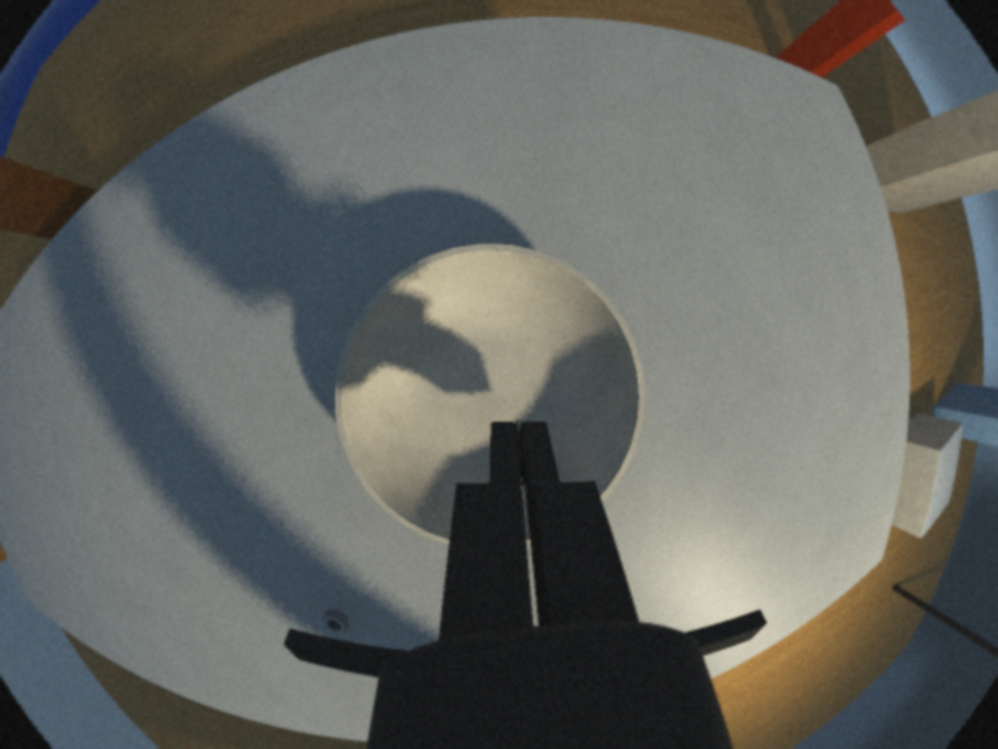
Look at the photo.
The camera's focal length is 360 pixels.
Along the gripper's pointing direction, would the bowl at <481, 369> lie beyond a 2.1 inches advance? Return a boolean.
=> false
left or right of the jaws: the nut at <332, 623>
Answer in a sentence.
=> That's left.
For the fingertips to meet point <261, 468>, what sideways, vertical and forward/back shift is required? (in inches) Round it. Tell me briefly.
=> Should be 6 inches left, 1 inch down and 0 inches forward.
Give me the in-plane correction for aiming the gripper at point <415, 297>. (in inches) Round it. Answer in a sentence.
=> Move the gripper 2 inches left and 2 inches up.
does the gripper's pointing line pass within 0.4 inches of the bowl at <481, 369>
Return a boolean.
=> false
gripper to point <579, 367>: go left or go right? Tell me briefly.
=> Should be right.
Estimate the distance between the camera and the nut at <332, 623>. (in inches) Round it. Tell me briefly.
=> Around 8 inches.
